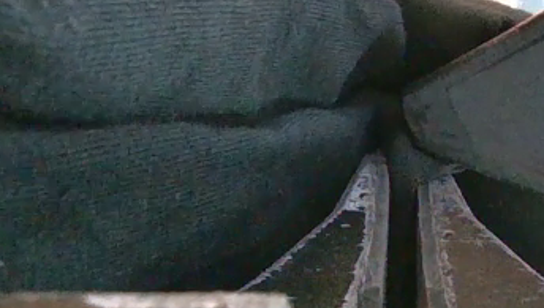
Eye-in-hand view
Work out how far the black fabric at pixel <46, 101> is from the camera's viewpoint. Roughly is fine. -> Roughly 10 cm from the viewpoint.
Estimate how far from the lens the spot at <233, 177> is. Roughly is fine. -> Estimated at 12 cm.
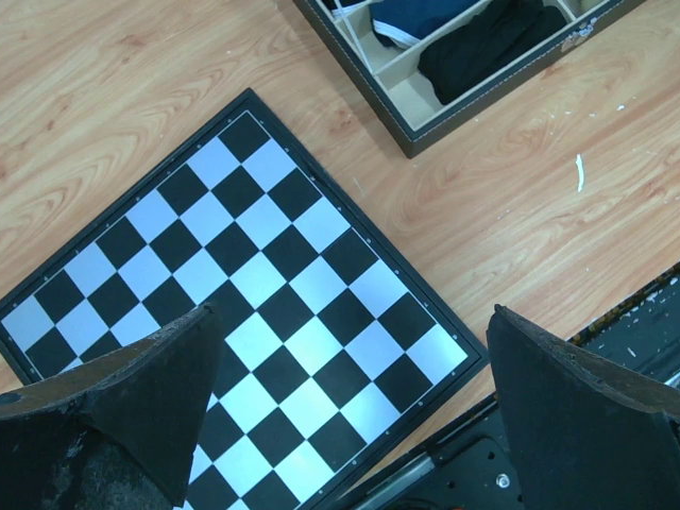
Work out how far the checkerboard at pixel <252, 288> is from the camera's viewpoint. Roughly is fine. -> Roughly 39 cm from the viewpoint.
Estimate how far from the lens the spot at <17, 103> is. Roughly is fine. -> Estimated at 46 cm.
